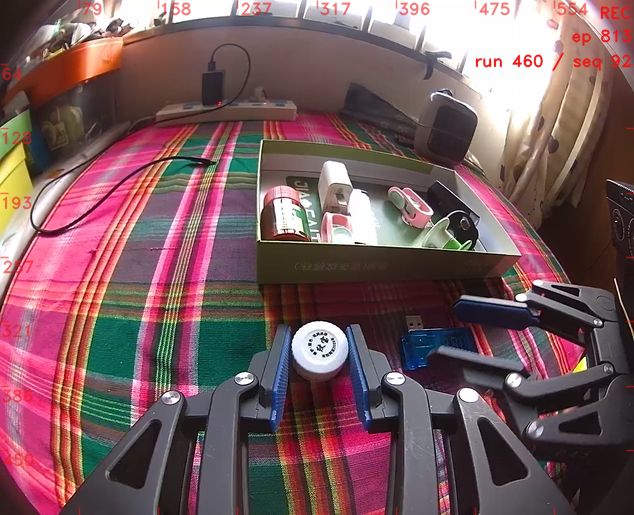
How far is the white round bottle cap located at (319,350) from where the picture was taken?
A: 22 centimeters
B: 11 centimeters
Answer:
B
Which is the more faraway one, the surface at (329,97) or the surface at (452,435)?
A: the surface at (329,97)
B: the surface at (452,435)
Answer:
A
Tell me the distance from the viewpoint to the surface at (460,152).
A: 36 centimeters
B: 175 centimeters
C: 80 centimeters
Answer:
A
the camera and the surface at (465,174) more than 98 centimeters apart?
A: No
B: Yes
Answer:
A
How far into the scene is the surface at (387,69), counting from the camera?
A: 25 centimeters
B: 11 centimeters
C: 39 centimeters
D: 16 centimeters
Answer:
C
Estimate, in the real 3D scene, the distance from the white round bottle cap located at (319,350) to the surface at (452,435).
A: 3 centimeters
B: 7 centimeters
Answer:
B
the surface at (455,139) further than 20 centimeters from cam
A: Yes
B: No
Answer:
A
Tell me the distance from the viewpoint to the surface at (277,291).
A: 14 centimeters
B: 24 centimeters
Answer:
A
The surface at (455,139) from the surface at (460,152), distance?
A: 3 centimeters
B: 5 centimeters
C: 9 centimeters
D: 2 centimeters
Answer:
A
